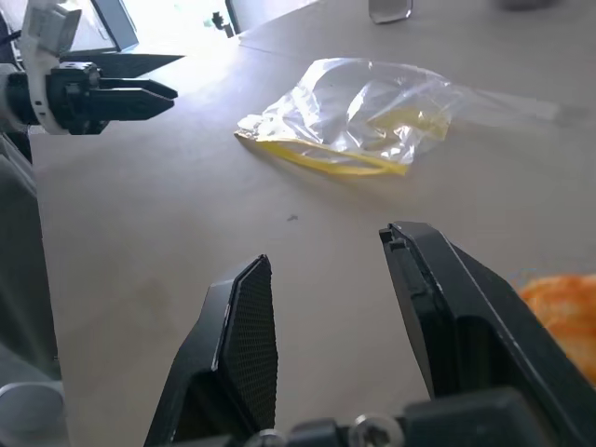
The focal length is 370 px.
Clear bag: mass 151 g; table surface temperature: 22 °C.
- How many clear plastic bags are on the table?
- One.
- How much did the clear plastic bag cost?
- The photo doesn't show what the bag cost, so I can't tell.
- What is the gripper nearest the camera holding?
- It isn't holding anything; there is only empty space between its jaws.
- I need to know which is nearer the camera, the spot at [563, 312] or the bag at [358, 111].
- the spot at [563, 312]
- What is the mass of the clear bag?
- 151 g.
